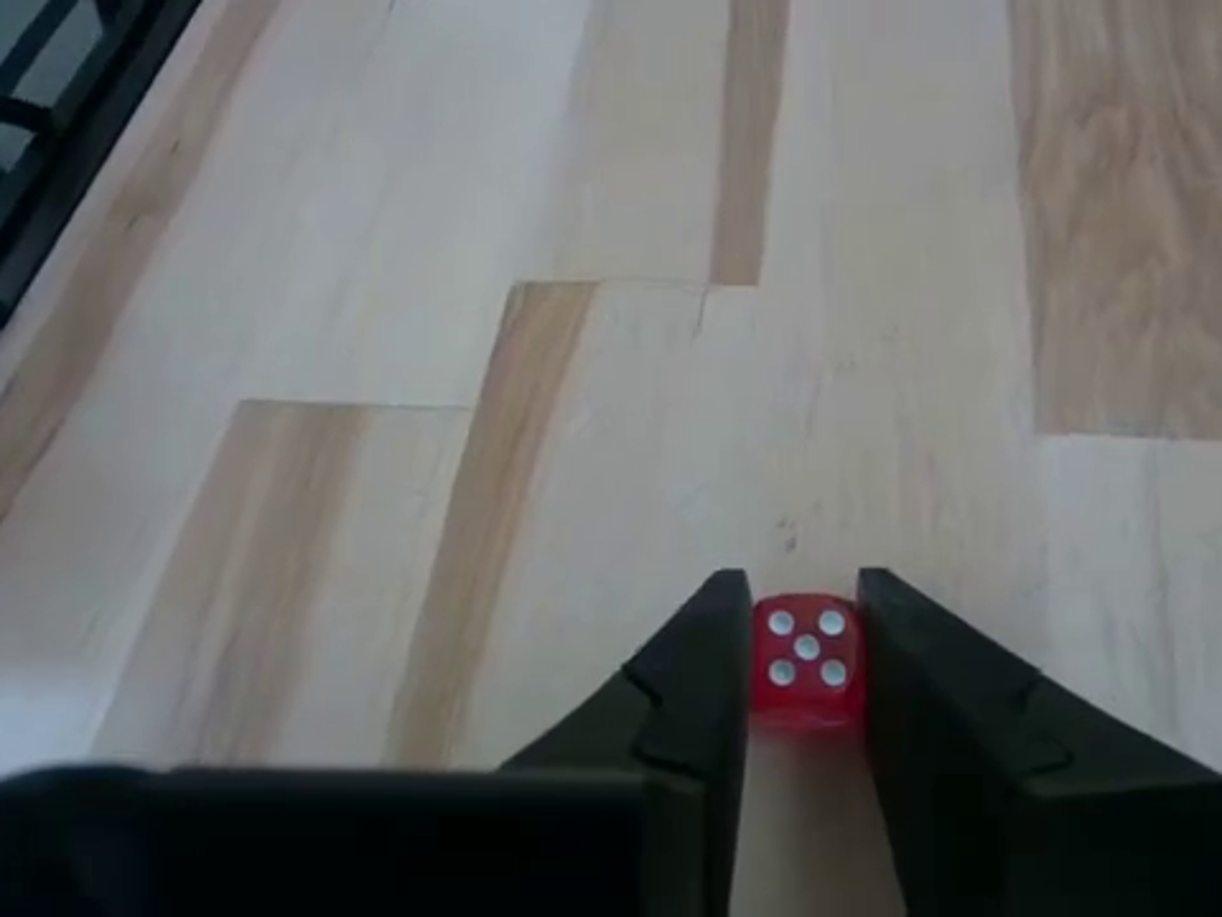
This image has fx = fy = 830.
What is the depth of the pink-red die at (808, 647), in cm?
9.8
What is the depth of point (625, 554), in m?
0.12
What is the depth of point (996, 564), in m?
0.11
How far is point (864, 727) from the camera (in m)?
0.10
